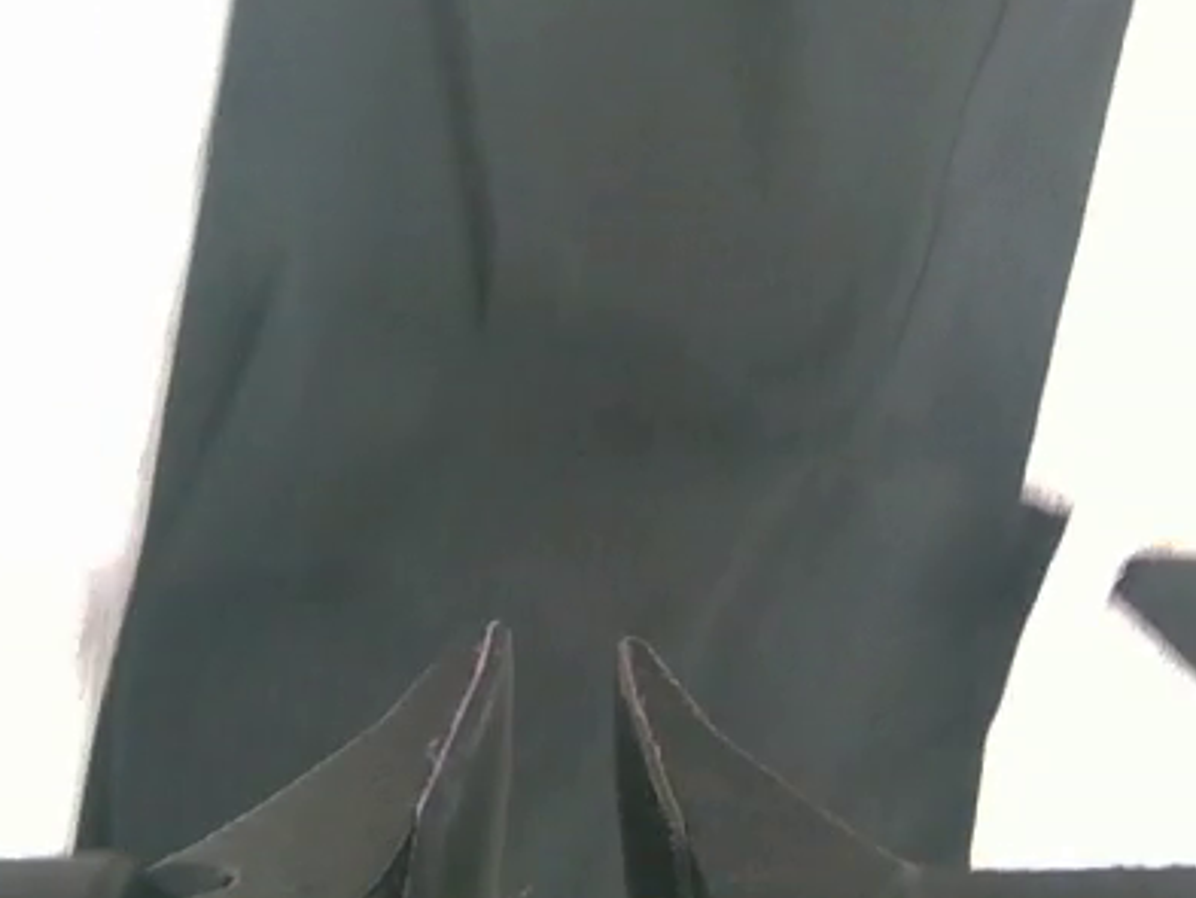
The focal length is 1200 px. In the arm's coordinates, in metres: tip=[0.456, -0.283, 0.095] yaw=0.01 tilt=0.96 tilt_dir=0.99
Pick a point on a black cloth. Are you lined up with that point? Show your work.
Black cloth: pixel (658, 132)
Where the gripper would land if lowered vertically: (293, 575)
Error right in the image ~ 0.078 m
Error up in the image ~ 0.082 m
Image right, in the arm's axes = (cos(yaw), sin(yaw)) = (cos(0.01), sin(0.01)) = (1.000, 0.010)
Image up, in the arm's axes = (-sin(yaw), cos(yaw)) = (-0.010, 1.000)
Move = error right * image right + error up * image up = 0.078 * (1.000, 0.010) + 0.082 * (-0.010, 1.000) = (0.077, 0.083) m
Target = tip + move = (0.456, -0.283) + (0.077, 0.083) = (0.533, -0.200) m
Length of the move = sqrt(0.077**2 + 0.083**2) = 0.113 m
Lined up (within 0.02 m)? 0.113 >= 0.02, so no
